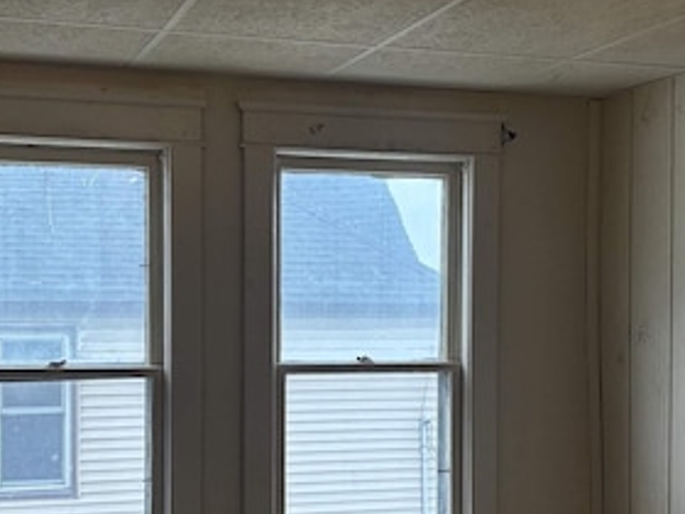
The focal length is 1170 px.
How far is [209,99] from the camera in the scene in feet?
12.4

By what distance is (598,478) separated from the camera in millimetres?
4172

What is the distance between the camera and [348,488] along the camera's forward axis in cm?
397

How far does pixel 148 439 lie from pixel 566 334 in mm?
1523

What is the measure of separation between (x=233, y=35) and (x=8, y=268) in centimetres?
106

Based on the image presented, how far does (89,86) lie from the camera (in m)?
3.64

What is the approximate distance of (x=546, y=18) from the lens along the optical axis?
303cm

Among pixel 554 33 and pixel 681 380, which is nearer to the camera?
pixel 554 33

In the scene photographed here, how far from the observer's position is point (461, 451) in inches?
161

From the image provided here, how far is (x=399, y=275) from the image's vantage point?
13.3 ft

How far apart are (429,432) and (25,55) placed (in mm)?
1839

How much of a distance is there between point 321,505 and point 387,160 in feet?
3.93

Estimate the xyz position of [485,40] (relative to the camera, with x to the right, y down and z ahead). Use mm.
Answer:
(390, -589, 3276)

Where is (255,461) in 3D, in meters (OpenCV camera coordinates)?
(-0.28, 0.67, 3.79)

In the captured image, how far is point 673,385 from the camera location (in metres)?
3.80

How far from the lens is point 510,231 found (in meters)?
4.12

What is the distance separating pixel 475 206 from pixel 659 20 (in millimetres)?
1160

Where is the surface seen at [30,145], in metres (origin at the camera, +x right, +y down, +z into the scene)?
(-0.97, -0.34, 3.64)

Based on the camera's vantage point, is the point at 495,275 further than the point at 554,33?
Yes

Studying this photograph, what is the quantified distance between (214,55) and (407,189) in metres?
0.93
